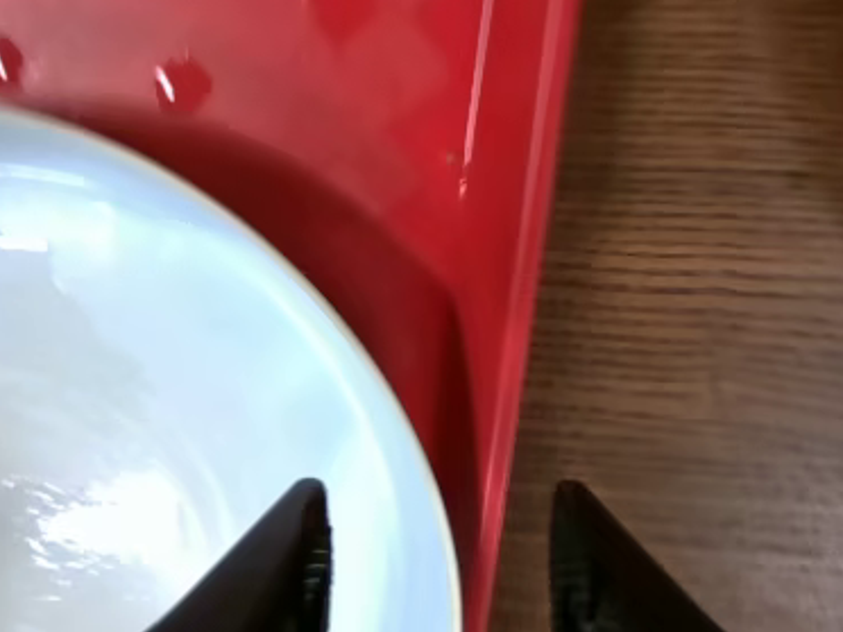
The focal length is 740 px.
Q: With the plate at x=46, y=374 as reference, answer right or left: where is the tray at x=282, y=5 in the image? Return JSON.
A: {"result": "right"}
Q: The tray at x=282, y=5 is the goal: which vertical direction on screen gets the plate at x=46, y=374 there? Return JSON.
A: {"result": "up"}
